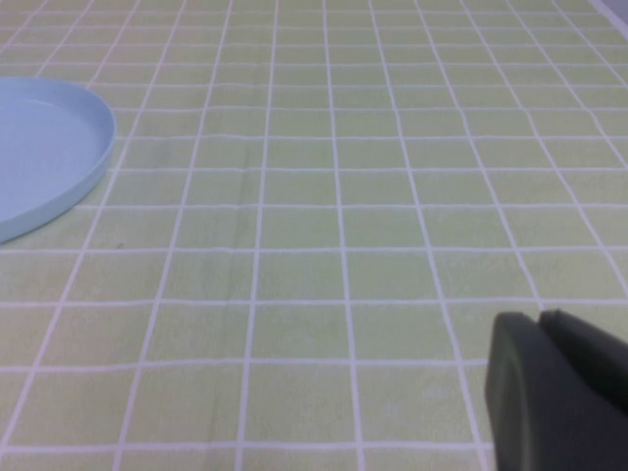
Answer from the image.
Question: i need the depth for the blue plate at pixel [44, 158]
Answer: It's 15.9 inches away.

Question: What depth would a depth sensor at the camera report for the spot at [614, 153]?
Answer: About 16.4 inches from the camera.

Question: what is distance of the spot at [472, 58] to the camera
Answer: About 20.8 inches.

